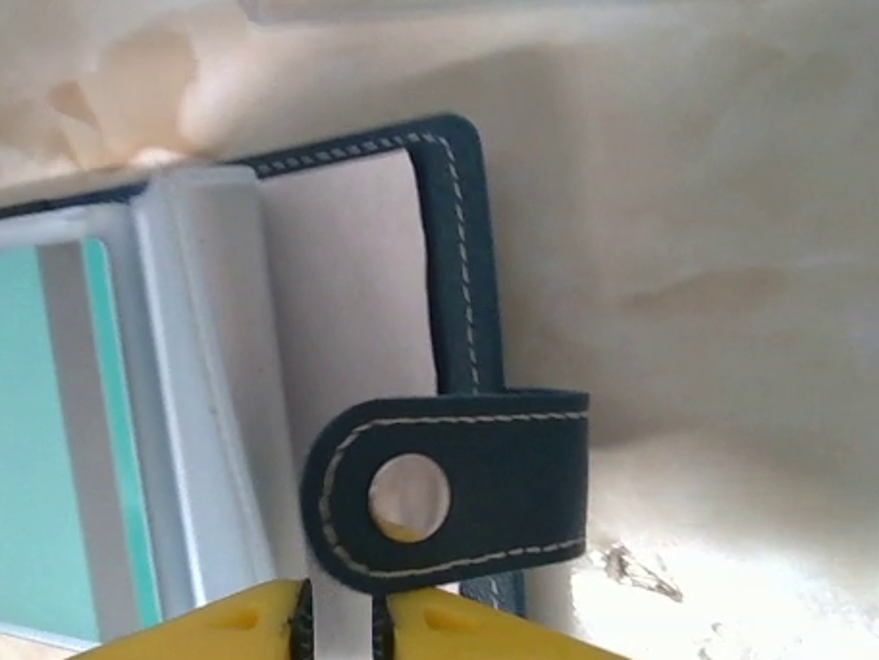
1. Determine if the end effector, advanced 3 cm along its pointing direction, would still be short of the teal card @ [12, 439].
Yep.
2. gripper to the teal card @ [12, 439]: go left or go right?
Left.
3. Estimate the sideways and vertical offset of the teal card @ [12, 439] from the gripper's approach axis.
7.3 cm left and 2.3 cm down.
